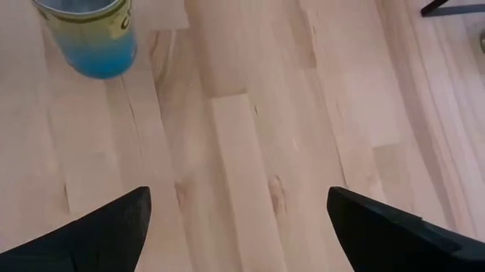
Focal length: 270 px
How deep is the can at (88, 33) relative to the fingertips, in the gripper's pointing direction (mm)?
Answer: Something like 100 mm.
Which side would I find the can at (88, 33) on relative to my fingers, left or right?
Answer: That's left.
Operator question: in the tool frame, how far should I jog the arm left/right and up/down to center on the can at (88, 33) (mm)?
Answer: It's 99 mm to the left and 67 mm up in the gripper's frame.
